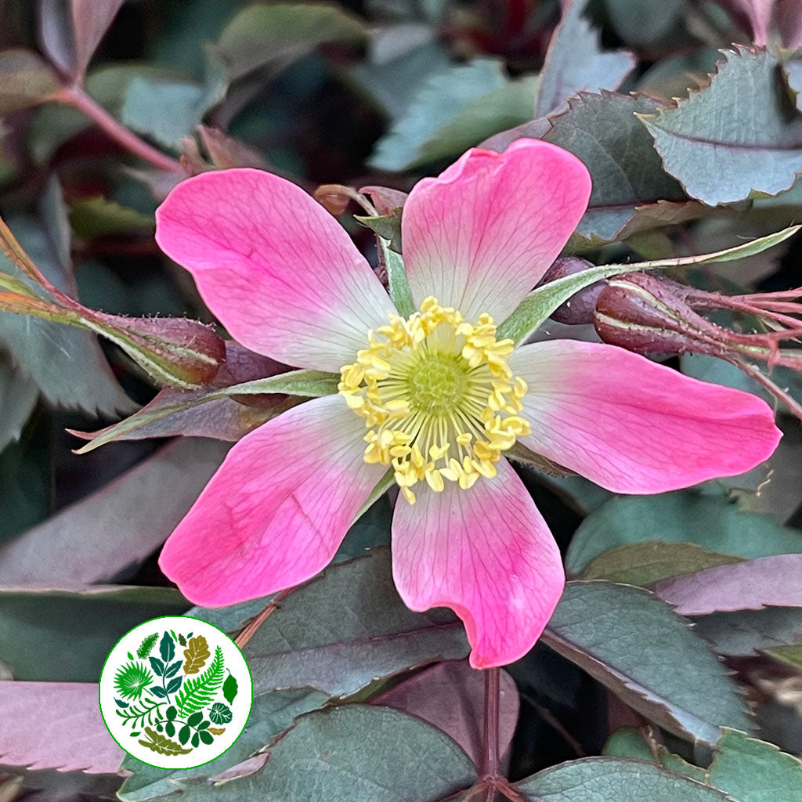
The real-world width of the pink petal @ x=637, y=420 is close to 0.3 inches.
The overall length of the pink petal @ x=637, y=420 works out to 0.6 inches.
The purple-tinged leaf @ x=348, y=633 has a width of 0.3 inches.
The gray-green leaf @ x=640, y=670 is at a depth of 3.2 inches.
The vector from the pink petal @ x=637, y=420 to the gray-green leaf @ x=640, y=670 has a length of 0.6 inches.
